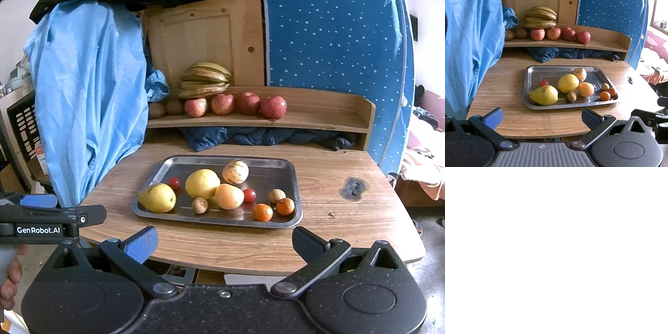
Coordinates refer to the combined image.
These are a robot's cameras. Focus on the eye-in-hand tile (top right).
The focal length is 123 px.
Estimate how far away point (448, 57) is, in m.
0.256
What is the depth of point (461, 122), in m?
0.079
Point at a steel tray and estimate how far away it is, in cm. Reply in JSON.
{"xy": [534, 70], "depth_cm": 44.8}
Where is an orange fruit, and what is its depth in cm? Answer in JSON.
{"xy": [586, 89], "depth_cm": 33.2}
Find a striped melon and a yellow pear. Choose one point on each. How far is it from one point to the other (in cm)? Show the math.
Striped melon: at (579, 74), depth: about 38.4 cm
Yellow pear: at (543, 94), depth: about 29.5 cm
Difference across the image: about 12.8 cm
Depth difference = 38.4 - 29.5 = 8.9 cm
Distance = sqrt(difference across the image^2 + depth difference^2) = sqrt(12.8^2 + 8.9^2) = 15.6 cm
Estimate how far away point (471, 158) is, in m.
0.043
